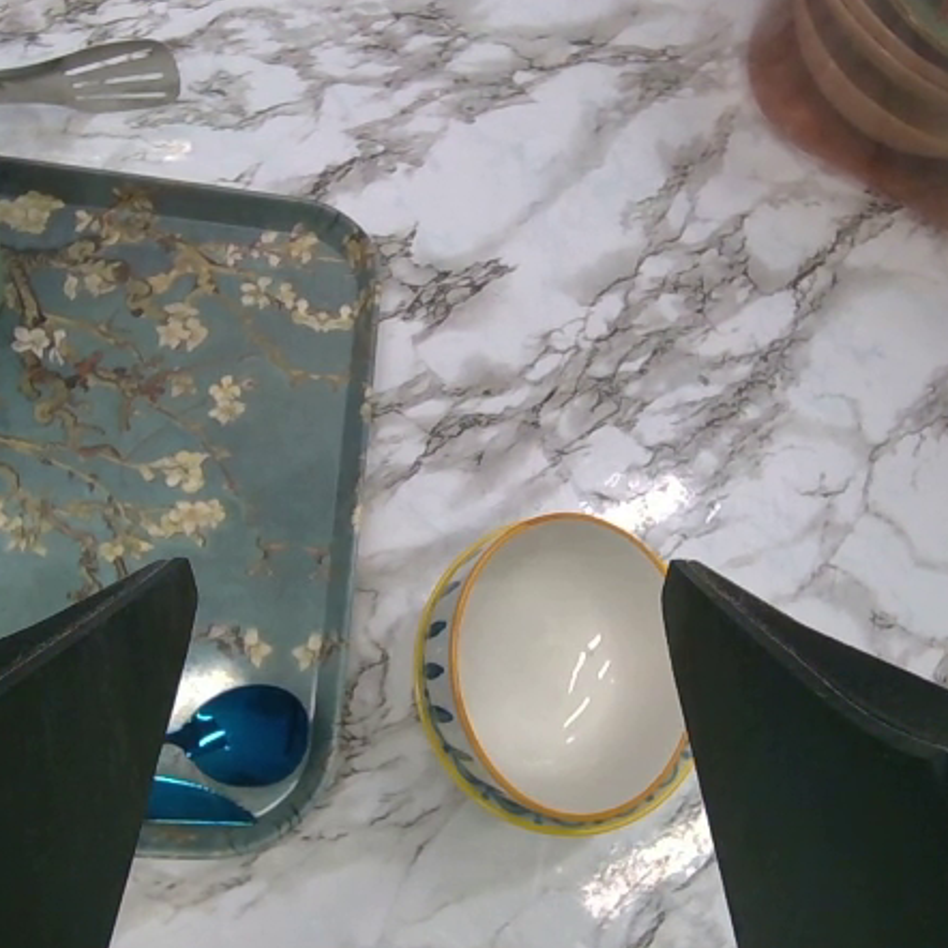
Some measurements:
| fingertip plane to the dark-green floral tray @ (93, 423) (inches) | 7.1 |
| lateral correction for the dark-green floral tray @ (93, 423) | left |
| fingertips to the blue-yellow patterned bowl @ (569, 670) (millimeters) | 242 |
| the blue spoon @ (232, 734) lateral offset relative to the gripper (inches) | left by 3.3 |
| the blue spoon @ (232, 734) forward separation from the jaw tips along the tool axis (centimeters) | 5.0 |
